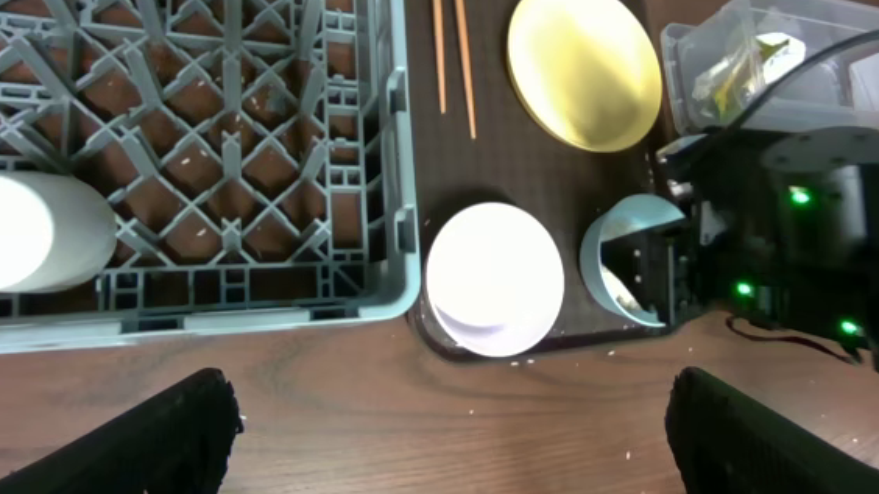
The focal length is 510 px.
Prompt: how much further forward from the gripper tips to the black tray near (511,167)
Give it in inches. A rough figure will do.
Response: ~15 inches

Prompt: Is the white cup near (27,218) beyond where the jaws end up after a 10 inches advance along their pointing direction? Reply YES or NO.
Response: NO

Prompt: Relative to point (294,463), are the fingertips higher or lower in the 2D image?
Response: Higher

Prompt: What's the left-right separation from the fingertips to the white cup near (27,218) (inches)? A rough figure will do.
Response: Left by 8 inches

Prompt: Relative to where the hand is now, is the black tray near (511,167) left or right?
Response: Right

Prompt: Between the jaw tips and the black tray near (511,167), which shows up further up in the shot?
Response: The black tray near (511,167)

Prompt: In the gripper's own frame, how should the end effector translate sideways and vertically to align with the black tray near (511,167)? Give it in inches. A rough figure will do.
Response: Right by 2 inches / down by 4 inches

